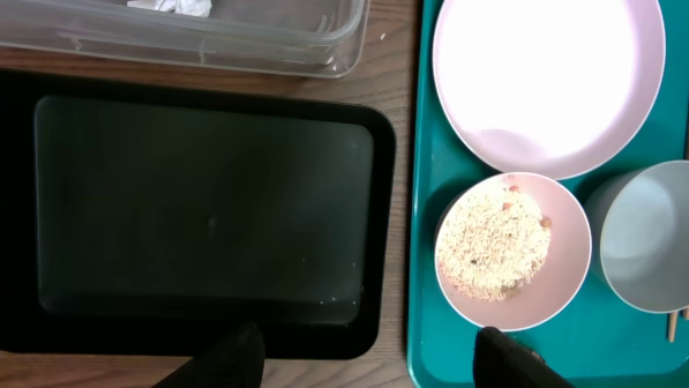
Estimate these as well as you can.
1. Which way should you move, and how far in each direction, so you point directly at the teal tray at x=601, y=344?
Correction is 21.7 centimeters right and 19.5 centimeters down.
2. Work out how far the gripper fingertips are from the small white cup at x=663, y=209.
34.9 centimeters from the fingertips.
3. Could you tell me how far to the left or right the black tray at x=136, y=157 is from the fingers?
17.5 centimeters left, more or less.
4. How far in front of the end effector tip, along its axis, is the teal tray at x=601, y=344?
Close to 18.6 centimeters.
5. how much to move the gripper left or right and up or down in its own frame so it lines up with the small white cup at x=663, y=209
Move 25.8 centimeters right and 7.2 centimeters down.
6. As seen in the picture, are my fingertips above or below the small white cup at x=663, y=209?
The fingertips appear below the small white cup at x=663, y=209 in the picture.
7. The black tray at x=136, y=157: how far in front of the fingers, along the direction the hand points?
19.6 centimeters from the fingertips.
